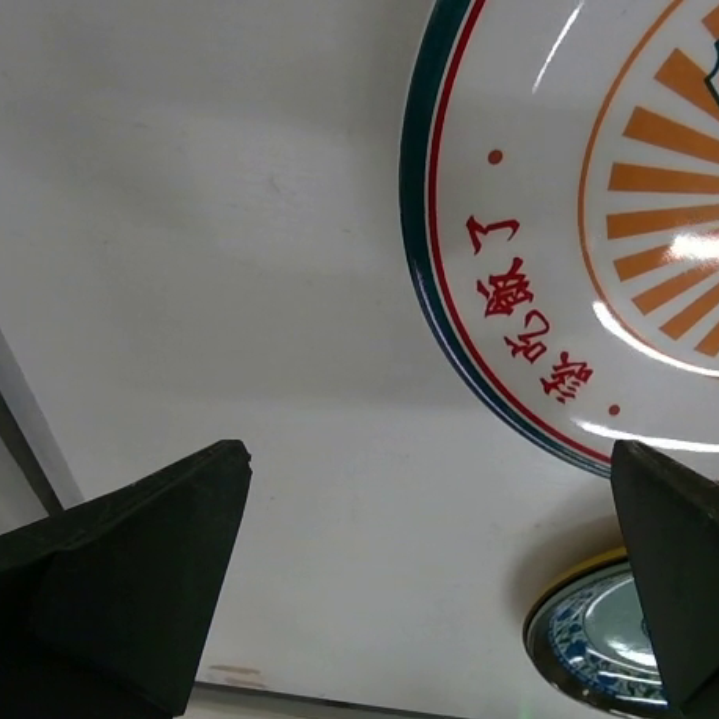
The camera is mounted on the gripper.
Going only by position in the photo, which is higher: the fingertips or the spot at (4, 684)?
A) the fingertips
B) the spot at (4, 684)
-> A
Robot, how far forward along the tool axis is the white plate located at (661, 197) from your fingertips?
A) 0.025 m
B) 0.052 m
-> B
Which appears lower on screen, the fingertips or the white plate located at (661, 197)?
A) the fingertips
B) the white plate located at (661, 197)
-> A
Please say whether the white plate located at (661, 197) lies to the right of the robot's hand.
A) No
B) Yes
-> B
